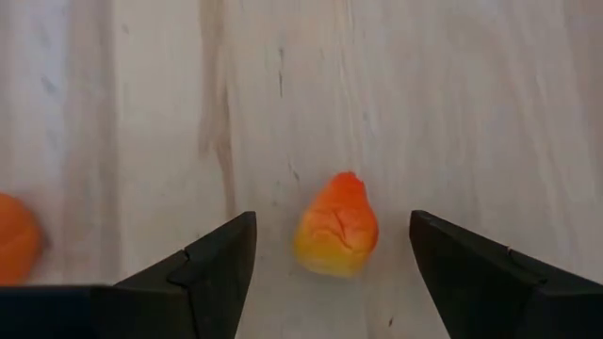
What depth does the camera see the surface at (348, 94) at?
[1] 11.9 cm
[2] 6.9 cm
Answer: [1]
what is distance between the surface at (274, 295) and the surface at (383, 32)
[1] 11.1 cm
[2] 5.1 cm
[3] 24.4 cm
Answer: [1]
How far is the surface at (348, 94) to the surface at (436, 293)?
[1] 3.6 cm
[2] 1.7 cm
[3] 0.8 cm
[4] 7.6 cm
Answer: [4]
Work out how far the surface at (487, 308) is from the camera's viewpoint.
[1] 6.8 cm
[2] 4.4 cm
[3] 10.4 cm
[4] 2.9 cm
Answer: [1]
